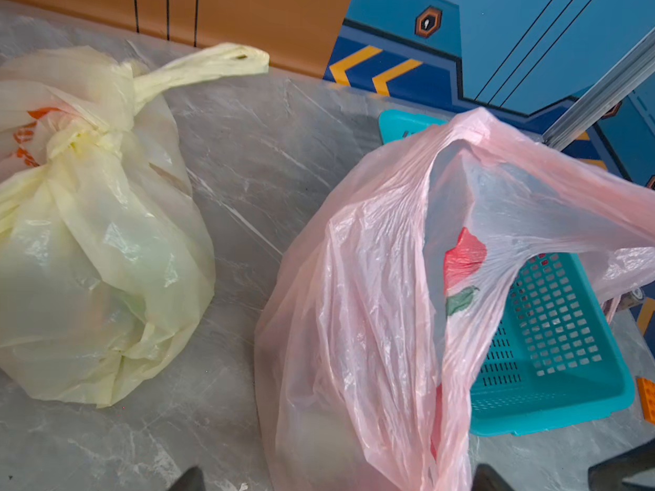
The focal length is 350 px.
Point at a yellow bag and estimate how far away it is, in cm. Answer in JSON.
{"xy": [85, 298], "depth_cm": 22.9}
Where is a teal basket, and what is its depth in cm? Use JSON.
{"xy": [554, 378], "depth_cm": 45.0}
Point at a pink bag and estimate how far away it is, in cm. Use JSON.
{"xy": [411, 252], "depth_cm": 18.2}
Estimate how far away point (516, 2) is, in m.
0.557
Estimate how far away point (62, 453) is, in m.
0.263
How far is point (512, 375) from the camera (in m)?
0.469
